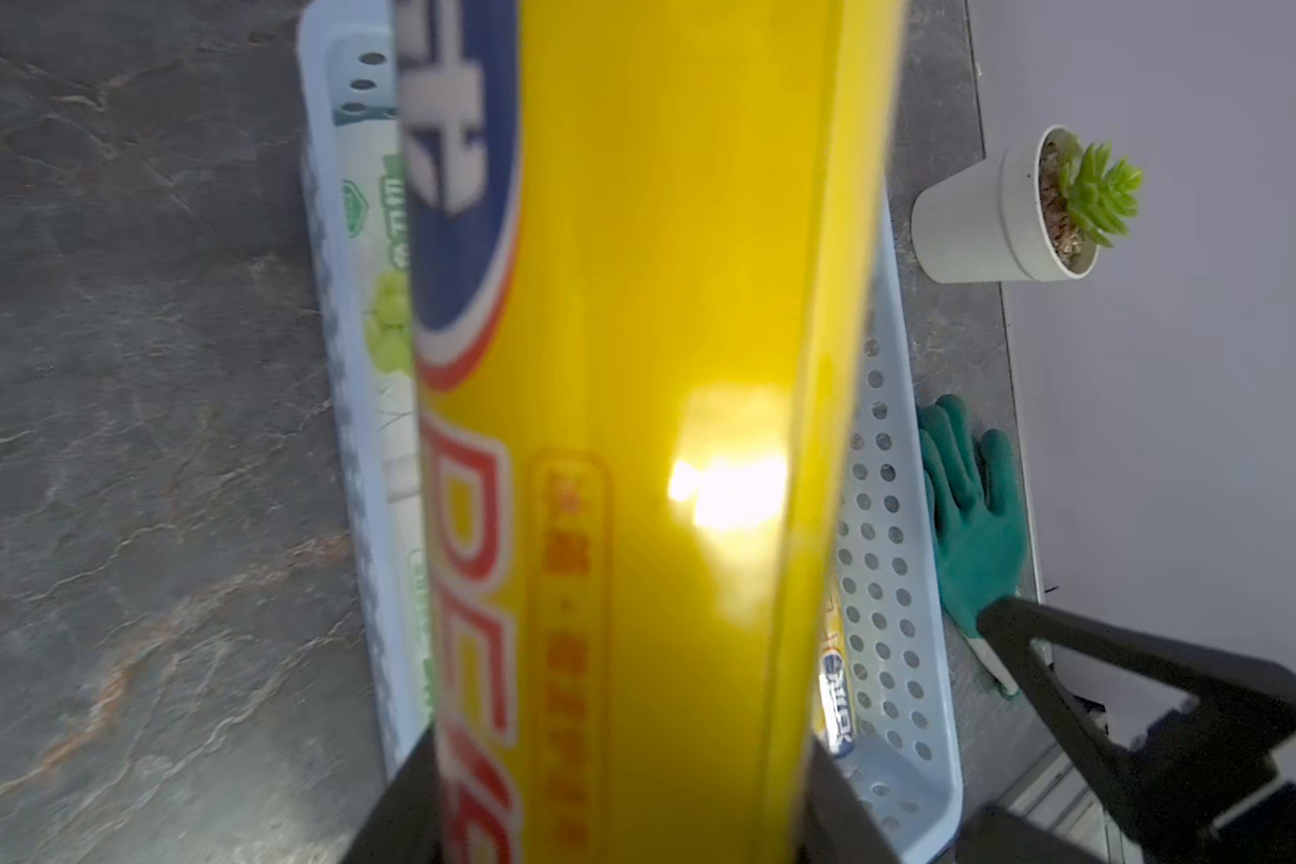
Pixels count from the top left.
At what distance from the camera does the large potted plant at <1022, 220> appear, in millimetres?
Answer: 389 millimetres
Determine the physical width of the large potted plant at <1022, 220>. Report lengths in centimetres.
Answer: 8.2 centimetres
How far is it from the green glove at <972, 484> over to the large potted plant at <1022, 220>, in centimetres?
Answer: 16.7 centimetres
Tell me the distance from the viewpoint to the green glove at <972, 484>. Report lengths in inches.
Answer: 17.3 inches
